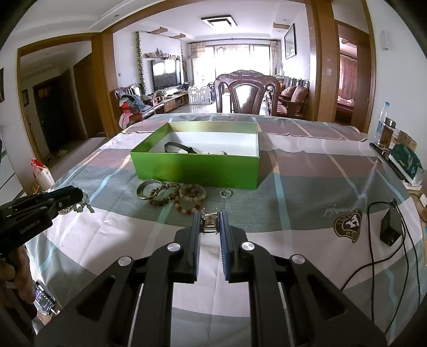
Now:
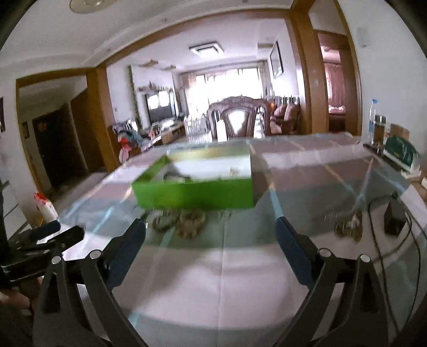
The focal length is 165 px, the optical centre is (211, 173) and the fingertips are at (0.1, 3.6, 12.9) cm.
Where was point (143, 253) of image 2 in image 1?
[139, 228]
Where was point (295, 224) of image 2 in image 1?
[296, 213]
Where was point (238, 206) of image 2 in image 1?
[241, 186]
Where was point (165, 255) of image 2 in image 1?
[161, 231]
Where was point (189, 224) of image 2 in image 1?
[188, 200]
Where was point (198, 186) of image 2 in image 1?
[200, 160]
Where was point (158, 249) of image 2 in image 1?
[154, 225]
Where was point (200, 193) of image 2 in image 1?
[202, 167]
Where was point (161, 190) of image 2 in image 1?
[161, 160]
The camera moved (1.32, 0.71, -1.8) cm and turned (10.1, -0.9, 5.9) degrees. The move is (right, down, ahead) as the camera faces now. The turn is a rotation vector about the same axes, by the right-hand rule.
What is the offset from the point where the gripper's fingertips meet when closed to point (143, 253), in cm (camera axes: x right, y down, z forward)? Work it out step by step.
Same point in image 1: (139, 228)
Lens distortion: too large to triangulate
Estimated depth ≈ 25.3 cm
Right of the camera ≈ -12.2 cm
Down from the camera ≈ 14.4 cm
From the fingertips = (right, down, depth) − fingertips = (-12.2, 14.4, 25.3) − (0.1, 3.6, 12.9) = (-12.3, 10.8, 12.4) cm
Between the fingers? no
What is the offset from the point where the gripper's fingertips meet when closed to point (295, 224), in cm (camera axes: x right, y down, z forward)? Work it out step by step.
Same point in image 1: (296, 213)
Lens distortion: large, but it mostly cancels out here
Without the rotation = (296, 213) rotated by (-10.1, 0.9, -5.9) degrees = (310, 236)
Disparity in x = 310 − 295 = 15 px
Pixels from centre = 310 − 211 = 99 px
Depth = (focal length × move right − pixels from centre × move ahead) ÷ disparity = (165 × 1.32 − 99 × (-1.8)) ÷ 15 = (217.8 − (-178.2)) ÷ 15 = 396 ÷ 15 = 26.4 cm
Right of the camera ≈ 15.3 cm
Down from the camera ≈ 9.3 cm
From the fingertips = (right, down, depth) − fingertips = (15.3, 9.3, 26.4) − (0.1, 3.6, 12.9) = (15.2, 5.7, 13.5) cm
Between the fingers? no
